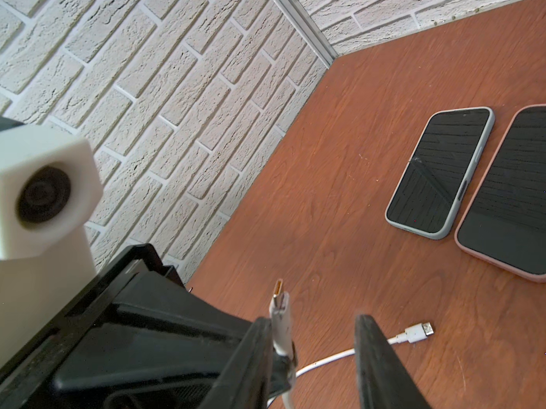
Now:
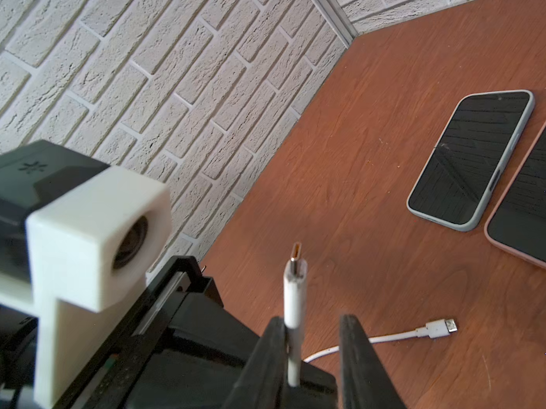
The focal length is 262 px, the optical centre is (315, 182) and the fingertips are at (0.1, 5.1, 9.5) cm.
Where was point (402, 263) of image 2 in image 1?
[382, 273]
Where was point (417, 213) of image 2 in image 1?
[395, 224]
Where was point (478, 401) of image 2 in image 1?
[454, 401]
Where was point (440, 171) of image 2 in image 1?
[415, 183]
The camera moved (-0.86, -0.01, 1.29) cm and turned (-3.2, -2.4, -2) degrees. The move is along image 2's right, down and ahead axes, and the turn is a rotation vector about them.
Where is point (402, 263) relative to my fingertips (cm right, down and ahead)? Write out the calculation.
In image 1: (382, 273)
Lens distortion: small
Without the rotation = (382, 273) rotated by (3.2, 2.4, 2) degrees = (390, 260)
Shift in x = 390 − 402 = -12 px
Pixels from centre = 390 − 315 = 75 px
Depth = (focal length × move right − pixels from centre × move ahead) ÷ shift = (262 × (-0.86) − 75 × 1.29) ÷ (-12) = (-225.32 − 96.75) ÷ (-12) = -322.07 ÷ (-12) = 26.8 cm
Right of the camera ≈ 8.9 cm
Down from the camera ≈ 7.7 cm
Offset = (right, down, depth) − fingertips = (8.9, 7.7, 26.8) − (0.1, 5.1, 9.5) = (8.8, 2.6, 17.3) cm
Would closing now pinch that exact spot? no
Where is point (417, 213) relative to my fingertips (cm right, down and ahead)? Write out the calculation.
In image 1: (395, 224)
Lens distortion: small
Without the rotation = (395, 224) rotated by (3.2, 2.4, 2) degrees = (405, 213)
Shift in x = 405 − 417 = -12 px
Pixels from centre = 405 − 315 = 90 px
Depth = (focal length × move right − pixels from centre × move ahead) ÷ shift = (262 × (-0.86) − 90 × 1.29) ÷ (-12) = (-225.32 − 116.1) ÷ (-12) = -341.42 ÷ (-12) = 28.5 cm
Right of the camera ≈ 11.1 cm
Down from the camera ≈ 3.1 cm
Offset = (right, down, depth) − fingertips = (11.1, 3.1, 28.5) − (0.1, 5.1, 9.5) = (11.0, -2.0, 19.0) cm
Would closing now pinch that exact spot? no
